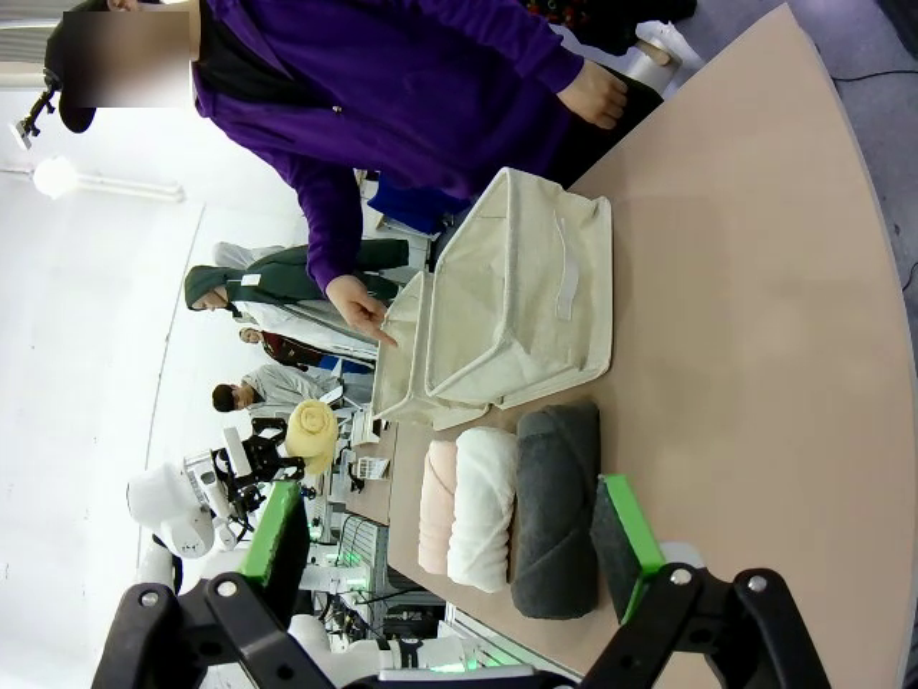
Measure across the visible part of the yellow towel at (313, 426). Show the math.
True span: about 11.3 cm
Edges: (305, 467), (318, 402)
Apparent span = sqrt((318 - 305)^2 + (467 - 402)^2) = 66 px
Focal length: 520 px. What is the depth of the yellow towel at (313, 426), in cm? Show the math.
Depth = focal length * true span / apparent span = 520 * 11.3 / 66 = 89.0 cm
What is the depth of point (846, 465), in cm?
26.4
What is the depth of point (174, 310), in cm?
523.7
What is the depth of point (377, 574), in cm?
204.0
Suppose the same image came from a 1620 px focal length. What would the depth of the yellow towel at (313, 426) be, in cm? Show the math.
Depth = focal length * true span / apparent span = 1620 * 11.3 / 66 = 277.4 cm
